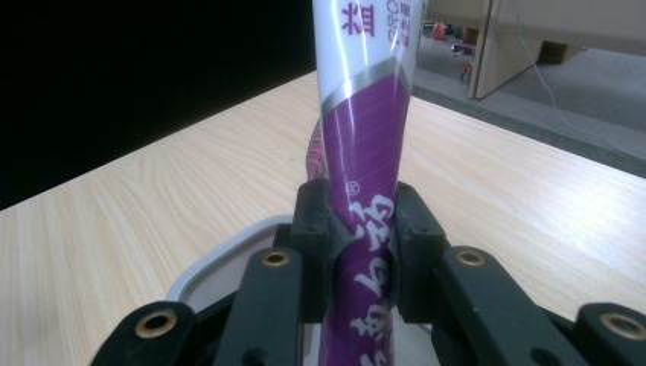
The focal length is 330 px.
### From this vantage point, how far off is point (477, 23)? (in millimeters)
Point (477, 23) sits about 1383 mm away.

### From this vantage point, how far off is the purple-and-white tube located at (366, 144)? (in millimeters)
The purple-and-white tube located at (366, 144) sits about 80 mm away.

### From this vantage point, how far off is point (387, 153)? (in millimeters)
Point (387, 153) sits about 81 mm away.

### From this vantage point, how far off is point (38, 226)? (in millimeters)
Point (38, 226) sits about 363 mm away.

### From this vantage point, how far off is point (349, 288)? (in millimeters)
Point (349, 288) sits about 81 mm away.

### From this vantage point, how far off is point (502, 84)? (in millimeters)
Point (502, 84) sits about 1575 mm away.

